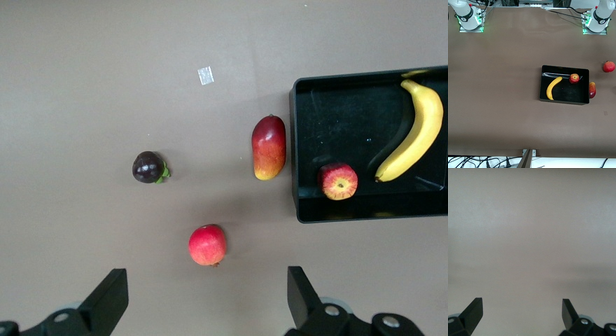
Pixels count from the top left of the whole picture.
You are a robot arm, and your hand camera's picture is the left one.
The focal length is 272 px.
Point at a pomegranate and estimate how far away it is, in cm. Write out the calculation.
Position in the image: (208, 245)
Endpoints: (207, 225), (207, 265)
Apparent size = 265 - 225 = 40 px
Actual size ≈ 7.9 cm
Distance from the camera = focal length × actual size / apparent size = 272 × 7.9 / 40 = 53.7 cm
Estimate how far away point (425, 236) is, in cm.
56.5
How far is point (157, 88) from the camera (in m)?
0.527
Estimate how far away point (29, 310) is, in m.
0.674
